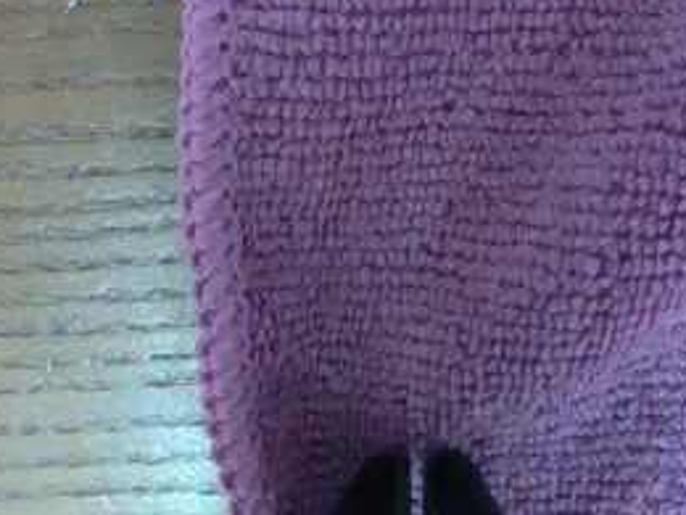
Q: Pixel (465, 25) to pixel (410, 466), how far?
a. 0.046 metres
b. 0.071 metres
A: a
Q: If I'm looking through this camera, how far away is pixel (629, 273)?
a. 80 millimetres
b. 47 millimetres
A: a
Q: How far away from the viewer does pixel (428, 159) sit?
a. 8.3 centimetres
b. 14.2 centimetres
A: a
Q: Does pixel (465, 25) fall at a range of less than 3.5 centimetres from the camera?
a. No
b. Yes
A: a
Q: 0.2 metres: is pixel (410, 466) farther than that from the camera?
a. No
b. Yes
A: a
